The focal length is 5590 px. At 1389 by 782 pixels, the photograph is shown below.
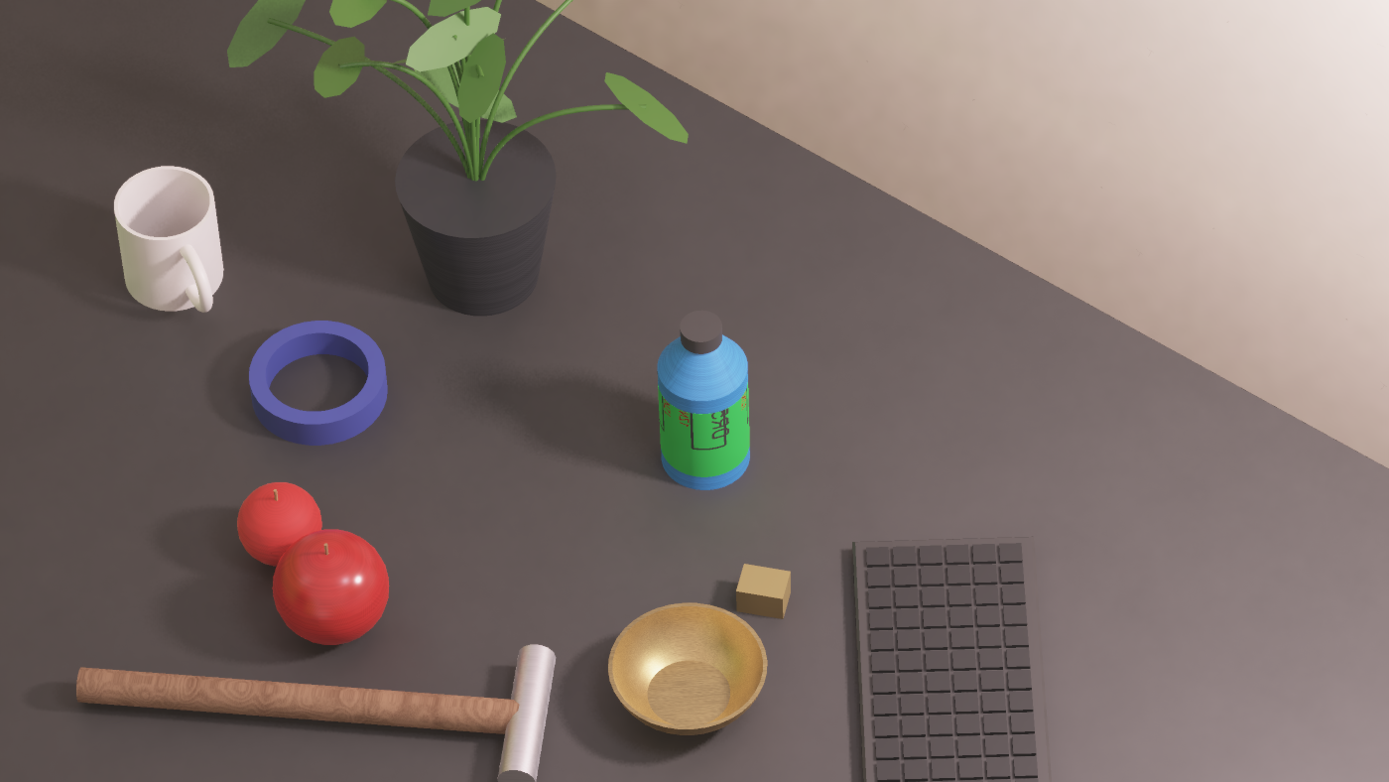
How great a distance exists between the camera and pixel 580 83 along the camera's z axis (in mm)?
4320

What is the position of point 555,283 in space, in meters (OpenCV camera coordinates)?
(-0.104, -0.081, 4.188)

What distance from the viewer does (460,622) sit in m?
3.98

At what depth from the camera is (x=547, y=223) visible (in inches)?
162.63

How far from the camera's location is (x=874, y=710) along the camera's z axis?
3901 millimetres

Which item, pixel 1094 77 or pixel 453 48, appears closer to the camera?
pixel 453 48

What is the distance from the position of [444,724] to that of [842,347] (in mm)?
454

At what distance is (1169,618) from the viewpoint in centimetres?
396.8

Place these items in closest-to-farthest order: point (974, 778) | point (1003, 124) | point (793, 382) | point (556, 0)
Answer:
point (974, 778), point (793, 382), point (1003, 124), point (556, 0)

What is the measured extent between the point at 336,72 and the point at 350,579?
36.4cm

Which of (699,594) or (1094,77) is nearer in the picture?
(699,594)

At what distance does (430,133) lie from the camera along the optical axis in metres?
4.14

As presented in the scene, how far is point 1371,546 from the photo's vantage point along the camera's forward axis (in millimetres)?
4006

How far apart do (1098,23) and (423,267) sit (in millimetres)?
544

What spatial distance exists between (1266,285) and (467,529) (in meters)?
0.68

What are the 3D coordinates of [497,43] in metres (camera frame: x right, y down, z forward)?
(-0.140, -0.247, 3.966)

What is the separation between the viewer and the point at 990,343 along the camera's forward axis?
4139 millimetres

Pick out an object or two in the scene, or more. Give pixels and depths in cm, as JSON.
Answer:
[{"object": "bottle", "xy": [703, 405], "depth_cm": 398.2}, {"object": "hammer", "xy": [352, 704], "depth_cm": 390.7}]
